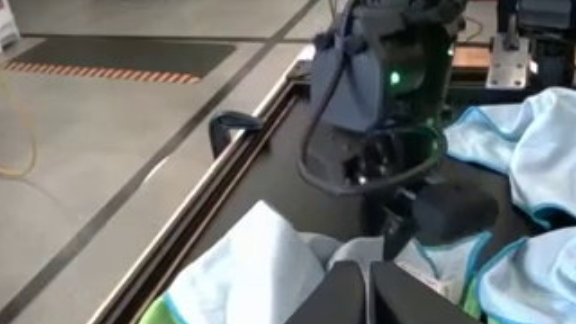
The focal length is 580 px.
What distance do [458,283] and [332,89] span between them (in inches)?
8.19

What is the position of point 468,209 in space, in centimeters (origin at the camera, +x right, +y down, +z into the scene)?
(13.2, 3.5, 42.0)

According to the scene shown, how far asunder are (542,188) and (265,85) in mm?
2457

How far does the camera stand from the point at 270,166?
0.739 meters

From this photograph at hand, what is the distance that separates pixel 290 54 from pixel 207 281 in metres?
2.806

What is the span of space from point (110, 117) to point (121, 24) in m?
1.369

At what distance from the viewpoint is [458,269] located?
0.491 metres

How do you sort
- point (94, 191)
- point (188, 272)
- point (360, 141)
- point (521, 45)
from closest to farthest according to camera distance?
point (360, 141), point (188, 272), point (521, 45), point (94, 191)

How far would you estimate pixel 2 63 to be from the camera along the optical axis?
373.0cm

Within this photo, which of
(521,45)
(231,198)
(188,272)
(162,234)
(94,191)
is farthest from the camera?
(94,191)

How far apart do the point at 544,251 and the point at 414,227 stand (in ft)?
0.366

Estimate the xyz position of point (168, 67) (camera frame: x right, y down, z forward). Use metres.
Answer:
(-0.669, -0.528, 3.334)

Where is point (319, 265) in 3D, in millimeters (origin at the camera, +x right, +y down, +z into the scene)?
(27, 87, 484)

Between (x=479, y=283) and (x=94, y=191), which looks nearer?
(x=479, y=283)

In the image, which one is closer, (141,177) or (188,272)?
(188,272)

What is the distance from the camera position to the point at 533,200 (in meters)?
0.565

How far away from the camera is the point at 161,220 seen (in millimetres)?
2153

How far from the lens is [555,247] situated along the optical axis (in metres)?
0.465

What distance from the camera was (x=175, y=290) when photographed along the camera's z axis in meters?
0.504

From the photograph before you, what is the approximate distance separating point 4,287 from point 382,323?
2.164 m

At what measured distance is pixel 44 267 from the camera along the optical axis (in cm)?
204.2

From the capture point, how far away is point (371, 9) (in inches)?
15.15
